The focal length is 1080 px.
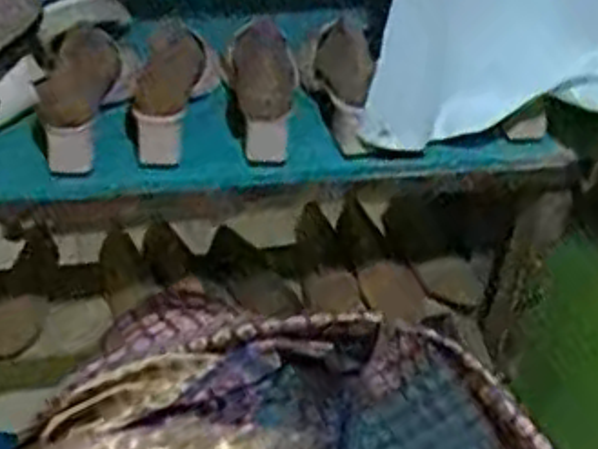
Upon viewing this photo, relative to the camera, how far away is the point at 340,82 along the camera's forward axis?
3.938 ft

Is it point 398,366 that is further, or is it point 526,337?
point 526,337

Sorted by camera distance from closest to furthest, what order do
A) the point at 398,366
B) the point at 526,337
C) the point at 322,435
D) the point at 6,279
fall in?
1. the point at 322,435
2. the point at 398,366
3. the point at 526,337
4. the point at 6,279

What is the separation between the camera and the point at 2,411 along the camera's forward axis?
65.45 inches

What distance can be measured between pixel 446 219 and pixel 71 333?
0.556 m

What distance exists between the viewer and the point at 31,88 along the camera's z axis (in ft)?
3.899

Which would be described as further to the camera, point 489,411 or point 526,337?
point 526,337

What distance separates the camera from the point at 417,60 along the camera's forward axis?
3.760 feet

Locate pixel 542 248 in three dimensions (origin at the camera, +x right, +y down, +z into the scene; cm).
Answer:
(31.1, 3.0, 138.5)

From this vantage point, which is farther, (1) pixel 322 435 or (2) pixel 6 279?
(2) pixel 6 279

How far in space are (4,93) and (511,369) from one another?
0.746 m

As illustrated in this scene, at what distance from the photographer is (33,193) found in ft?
3.725

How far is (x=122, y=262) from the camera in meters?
1.638

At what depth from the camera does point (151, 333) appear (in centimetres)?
105.6

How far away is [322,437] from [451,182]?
73.2 centimetres

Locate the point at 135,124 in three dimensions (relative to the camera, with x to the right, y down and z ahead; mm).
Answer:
(-175, -107, 1145)

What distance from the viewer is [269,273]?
1.637 m

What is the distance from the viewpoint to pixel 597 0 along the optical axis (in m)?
1.131

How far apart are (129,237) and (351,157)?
1.794 feet

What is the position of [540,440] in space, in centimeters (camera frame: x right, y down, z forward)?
(21.8, 19.5, 98.7)

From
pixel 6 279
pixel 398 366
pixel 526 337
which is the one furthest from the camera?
pixel 6 279

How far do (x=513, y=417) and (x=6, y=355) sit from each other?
79.6cm

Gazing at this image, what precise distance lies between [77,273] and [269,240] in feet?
0.991
